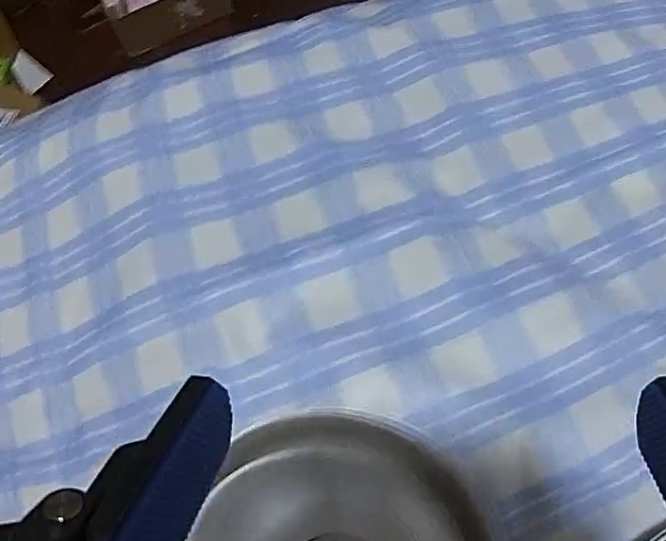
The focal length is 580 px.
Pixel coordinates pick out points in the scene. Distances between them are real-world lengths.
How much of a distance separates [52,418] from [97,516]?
0.890ft

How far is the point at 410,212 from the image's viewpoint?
1.063 ft

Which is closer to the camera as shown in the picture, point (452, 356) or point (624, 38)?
point (452, 356)

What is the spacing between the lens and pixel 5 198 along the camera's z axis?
366 mm

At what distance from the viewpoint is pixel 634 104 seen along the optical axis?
13.49 inches

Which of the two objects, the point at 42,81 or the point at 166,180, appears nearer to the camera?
the point at 166,180

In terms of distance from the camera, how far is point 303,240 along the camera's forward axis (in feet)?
1.063

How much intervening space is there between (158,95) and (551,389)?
31.0 centimetres

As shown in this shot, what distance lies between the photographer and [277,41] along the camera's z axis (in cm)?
39.4

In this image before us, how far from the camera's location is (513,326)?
28.8 cm

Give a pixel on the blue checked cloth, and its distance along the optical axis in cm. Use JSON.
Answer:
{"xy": [350, 198], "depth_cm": 33.3}

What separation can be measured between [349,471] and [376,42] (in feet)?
0.941

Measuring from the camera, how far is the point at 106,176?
0.353m

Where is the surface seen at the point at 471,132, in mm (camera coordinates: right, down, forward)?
(85, -87, 349)

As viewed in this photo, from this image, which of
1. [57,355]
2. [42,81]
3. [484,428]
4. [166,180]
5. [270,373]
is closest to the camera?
[484,428]

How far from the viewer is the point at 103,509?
0.075 meters

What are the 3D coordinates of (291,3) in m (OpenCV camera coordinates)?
(-0.097, -0.527, 1.075)
